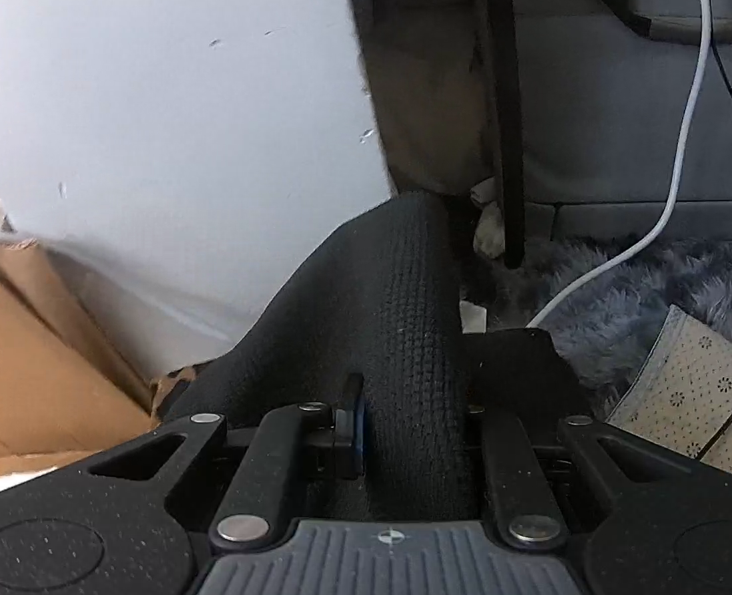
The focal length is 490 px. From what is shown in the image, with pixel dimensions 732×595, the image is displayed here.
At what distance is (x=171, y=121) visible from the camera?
234mm

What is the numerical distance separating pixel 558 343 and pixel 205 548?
0.348 meters

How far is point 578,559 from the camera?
0.051 m

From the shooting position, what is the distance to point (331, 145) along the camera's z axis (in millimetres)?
255

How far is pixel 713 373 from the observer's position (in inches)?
10.90

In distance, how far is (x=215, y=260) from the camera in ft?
0.937

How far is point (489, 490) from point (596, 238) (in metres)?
0.442

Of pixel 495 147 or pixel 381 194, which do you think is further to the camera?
pixel 495 147

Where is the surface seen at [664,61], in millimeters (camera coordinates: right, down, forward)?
(259, -203, 341)

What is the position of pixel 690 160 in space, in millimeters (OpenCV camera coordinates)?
(300, -123, 379)

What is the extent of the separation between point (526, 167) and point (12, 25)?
426mm

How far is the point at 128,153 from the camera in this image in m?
0.241

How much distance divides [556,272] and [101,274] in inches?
14.48

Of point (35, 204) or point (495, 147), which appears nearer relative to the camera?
point (35, 204)

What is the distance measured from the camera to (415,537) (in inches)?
2.25

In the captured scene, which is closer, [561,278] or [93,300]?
[93,300]

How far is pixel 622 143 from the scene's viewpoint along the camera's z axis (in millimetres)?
396

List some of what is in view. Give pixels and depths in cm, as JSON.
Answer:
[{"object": "grey laptop bag", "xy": [666, 81], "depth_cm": 35.0}, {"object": "fluffy grey rug", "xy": [666, 282], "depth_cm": 37.9}]
